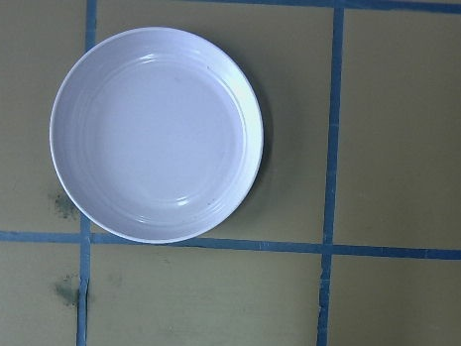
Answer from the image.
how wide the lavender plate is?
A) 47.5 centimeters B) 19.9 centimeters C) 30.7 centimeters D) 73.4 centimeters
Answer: B
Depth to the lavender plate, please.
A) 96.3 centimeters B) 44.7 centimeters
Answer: B
